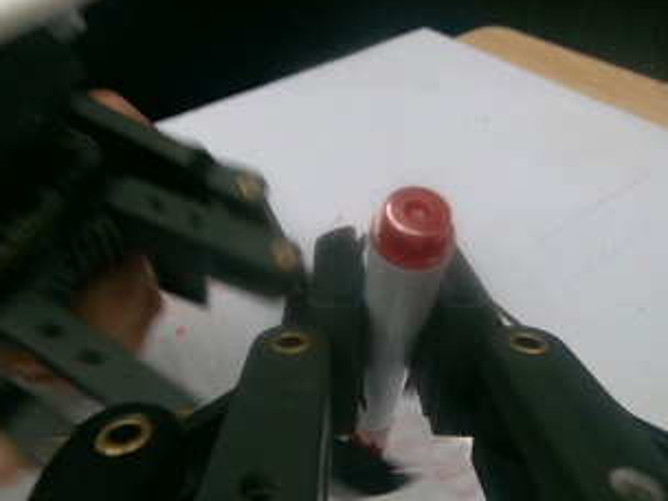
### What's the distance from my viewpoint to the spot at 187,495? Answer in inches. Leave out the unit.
2.4

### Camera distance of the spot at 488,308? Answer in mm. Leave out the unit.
79

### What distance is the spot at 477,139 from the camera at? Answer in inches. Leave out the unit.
12.4

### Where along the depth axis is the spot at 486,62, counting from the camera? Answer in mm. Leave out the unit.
389

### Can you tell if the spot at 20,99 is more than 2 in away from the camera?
Yes

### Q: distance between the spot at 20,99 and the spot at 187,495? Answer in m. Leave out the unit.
0.100

